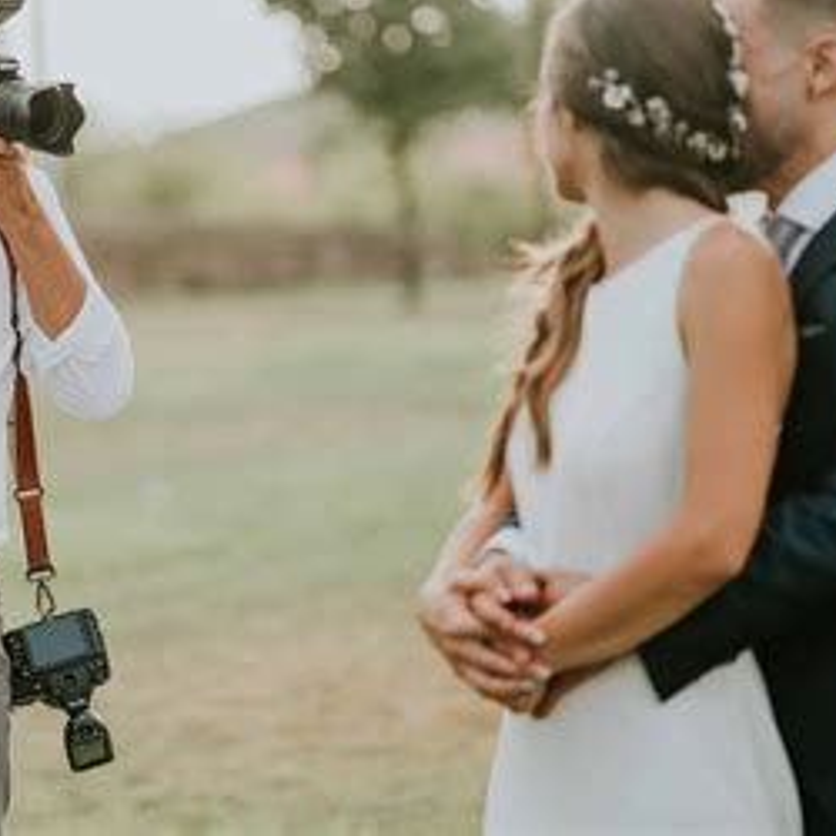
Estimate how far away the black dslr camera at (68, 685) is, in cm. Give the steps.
Opposite edges: (52, 613), (74, 771)
Physical size ≈ 27.7 cm
Size in the image = √((74 − 52)² + (771 − 613)²) = 160 px
Focal length ≈ 2020 px
Distance from the camera = focal length × physical size ÷ size in the image = 2020 × 27.7 ÷ 160 = 349.7 cm
